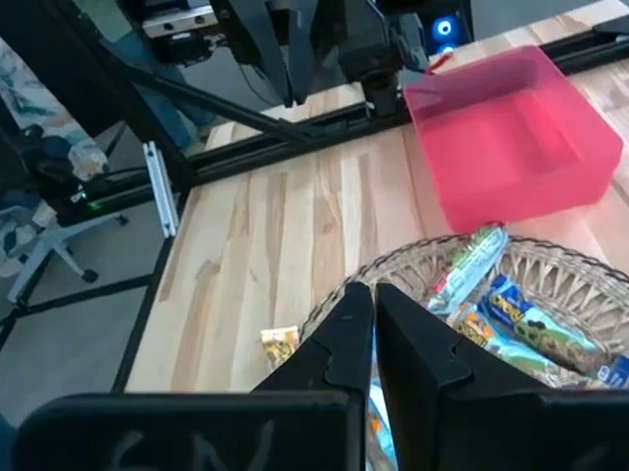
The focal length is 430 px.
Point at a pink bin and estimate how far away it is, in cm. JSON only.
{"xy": [520, 145], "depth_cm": 54.6}
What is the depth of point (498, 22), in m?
2.52
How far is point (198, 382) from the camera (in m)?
0.47
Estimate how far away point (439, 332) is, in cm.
7.7
